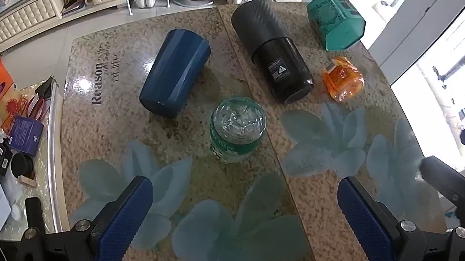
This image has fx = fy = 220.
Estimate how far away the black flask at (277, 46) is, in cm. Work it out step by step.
Physical size ≈ 6.8 cm
Opposite edges: (253, 61), (291, 39)
Size in the image = sqrt((291 - 253)^2 + (61 - 39)^2) = 44 px
Distance = focal length * physical size / size in the image = 220 * 6.8 / 44 = 34.0 cm
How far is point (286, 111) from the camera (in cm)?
35.0
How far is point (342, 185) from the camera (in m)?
0.105
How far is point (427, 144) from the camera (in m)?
1.373
